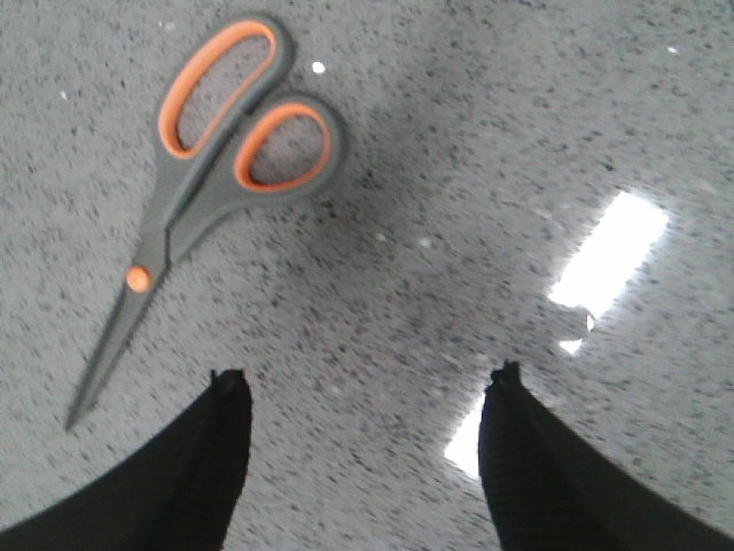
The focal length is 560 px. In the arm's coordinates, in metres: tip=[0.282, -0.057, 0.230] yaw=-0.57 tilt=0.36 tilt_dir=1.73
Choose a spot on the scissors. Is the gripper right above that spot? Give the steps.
Scissors: at (204, 183)
Where the gripper would land: (429, 310)
Gap right in the picture: about -0.095 m
Gap up in the picture: about 0.048 m
Picture right, in the arm's axes = (cos(yaw), sin(yaw)) = (cos(-0.57), sin(-0.57)) = (0.842, -0.540)
Picture up, in the arm's axes = (-sin(yaw), cos(yaw)) = (0.540, 0.842)
Move = gap right * picture right + gap up * picture up = -0.095 * (0.842, -0.540) + 0.048 * (0.540, 0.842) = (-0.054, 0.092) m
Target = tip + move = (0.282, -0.057) + (-0.054, 0.092) = (0.228, 0.035) m
Length of the move = sqrt((-0.054)^2 + 0.092^2) = 0.107 m
Lined up (within 0.02 m)? 0.107 >= 0.02, so no
